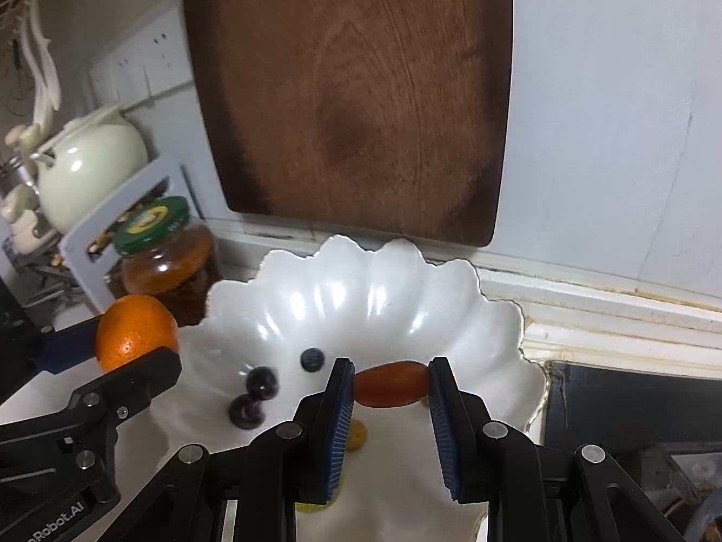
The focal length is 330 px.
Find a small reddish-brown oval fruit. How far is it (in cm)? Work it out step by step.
Position in the image: (392, 384)
Endpoints: (389, 363), (392, 407)
Size in the image = √((392 − 389)² + (407 − 363)²) = 44 px
Real size ≈ 1.6 cm
Distance = focal length × real size / size in the image = 330 × 1.6 / 44 = 12.0 cm
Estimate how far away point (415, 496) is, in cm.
19.2
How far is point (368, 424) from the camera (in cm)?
24.0
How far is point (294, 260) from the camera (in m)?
0.308
